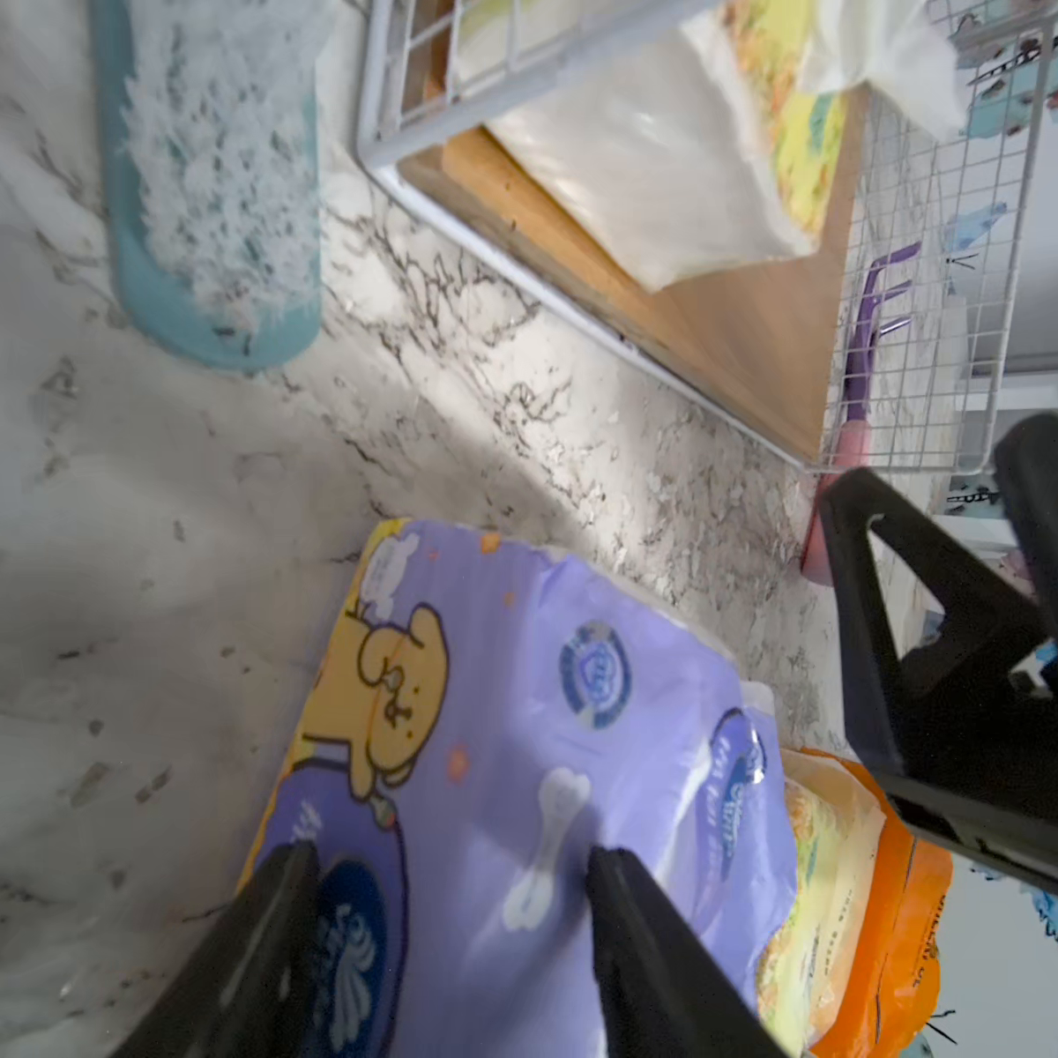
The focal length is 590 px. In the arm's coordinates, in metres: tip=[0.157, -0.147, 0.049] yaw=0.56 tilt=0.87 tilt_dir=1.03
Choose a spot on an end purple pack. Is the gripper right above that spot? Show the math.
End purple pack: pixel (514, 696)
Going straight down, the gripper lands at: (451, 875)
Gap right in the image: about -0.001 m
Gap up in the image: about 0.032 m
Image right, in the arm's axes = (cos(yaw), sin(yaw)) = (cos(0.56), sin(0.56)) = (0.847, 0.531)
Image up, in the arm's axes = (-sin(yaw), cos(yaw)) = (-0.531, 0.847)
Move = gap right * image right + gap up * image up = -0.001 * (0.847, 0.531) + 0.032 * (-0.531, 0.847) = (-0.018, 0.027) m
Target = tip + move = (0.157, -0.147) + (-0.018, 0.027) = (0.139, -0.120) m
Distance to move = sqrt((-0.018)^2 + 0.027^2) = 0.032 m
Lined up (within 0.02 m)? 0.032 >= 0.02, so no
